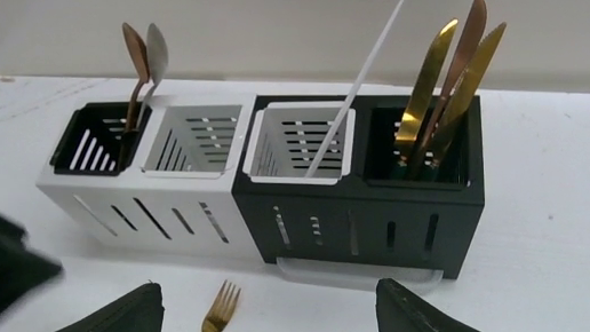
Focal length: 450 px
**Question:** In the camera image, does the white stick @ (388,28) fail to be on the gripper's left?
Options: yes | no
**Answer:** yes

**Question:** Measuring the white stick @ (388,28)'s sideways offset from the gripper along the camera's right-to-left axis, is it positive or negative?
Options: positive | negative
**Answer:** negative

